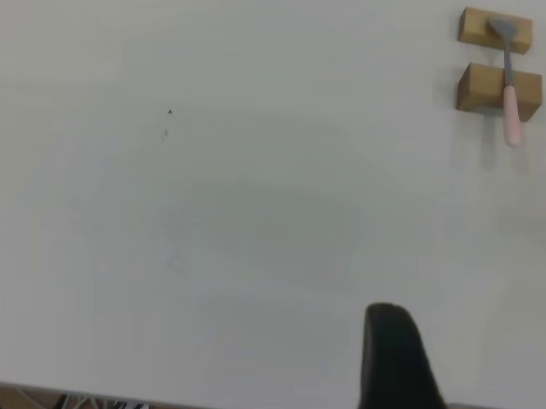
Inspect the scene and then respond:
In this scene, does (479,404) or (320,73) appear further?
(320,73)

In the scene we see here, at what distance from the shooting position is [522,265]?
0.491 metres

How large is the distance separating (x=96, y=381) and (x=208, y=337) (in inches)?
3.04

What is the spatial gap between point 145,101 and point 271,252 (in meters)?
0.163

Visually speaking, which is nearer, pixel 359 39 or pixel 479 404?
pixel 479 404

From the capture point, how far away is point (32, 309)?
17.65 inches

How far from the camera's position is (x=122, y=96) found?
0.529 meters

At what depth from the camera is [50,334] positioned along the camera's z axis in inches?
17.40

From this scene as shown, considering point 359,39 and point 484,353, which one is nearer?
point 484,353

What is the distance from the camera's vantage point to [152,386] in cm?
43.3

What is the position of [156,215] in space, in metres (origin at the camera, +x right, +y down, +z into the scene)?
(-0.086, 0.008, 0.485)

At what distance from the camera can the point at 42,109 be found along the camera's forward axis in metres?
0.518

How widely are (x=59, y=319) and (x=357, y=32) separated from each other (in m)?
0.340

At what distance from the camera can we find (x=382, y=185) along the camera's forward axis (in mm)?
511

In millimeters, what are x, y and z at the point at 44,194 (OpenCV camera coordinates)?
(-168, -8, 486)

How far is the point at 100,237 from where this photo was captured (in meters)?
0.475

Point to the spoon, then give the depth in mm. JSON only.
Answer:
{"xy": [507, 85], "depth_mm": 527}

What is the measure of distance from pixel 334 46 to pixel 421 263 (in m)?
0.205
